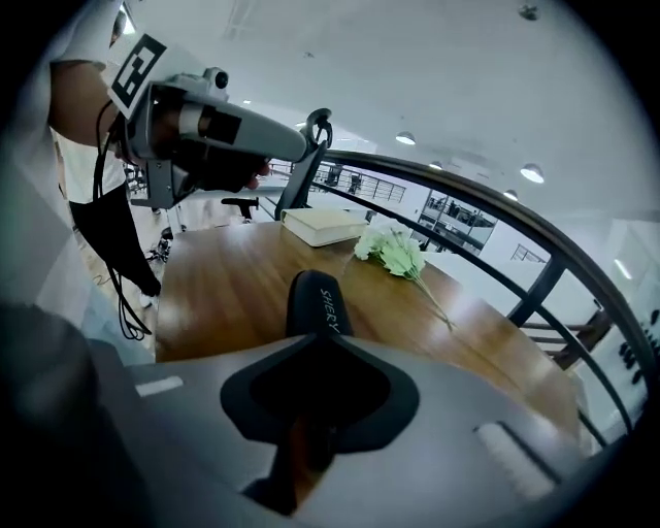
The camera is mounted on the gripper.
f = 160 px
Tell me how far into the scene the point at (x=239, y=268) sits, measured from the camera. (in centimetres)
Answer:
approximately 24.9 cm
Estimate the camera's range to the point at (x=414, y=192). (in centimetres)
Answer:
approximately 527.4 cm
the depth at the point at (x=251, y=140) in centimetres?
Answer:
approximately 8.7 cm
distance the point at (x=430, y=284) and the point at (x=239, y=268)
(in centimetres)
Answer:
approximately 40.5 cm
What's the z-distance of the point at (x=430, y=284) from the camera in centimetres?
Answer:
approximately 32.8 cm
